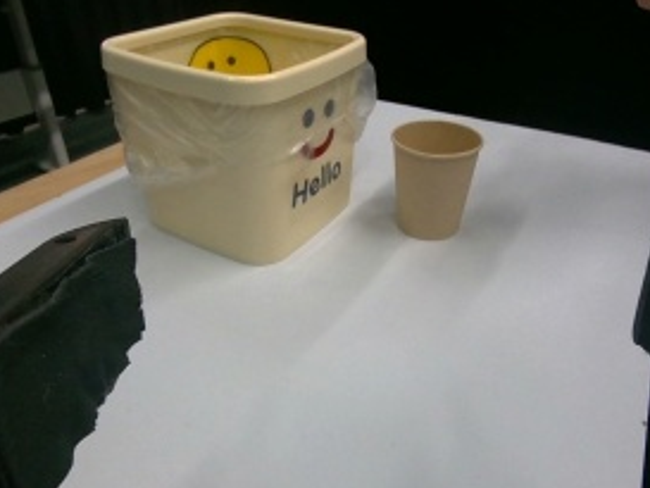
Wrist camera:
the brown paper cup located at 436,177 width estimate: 2 inches.
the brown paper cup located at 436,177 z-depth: 15 inches.
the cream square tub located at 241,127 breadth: 8 inches.
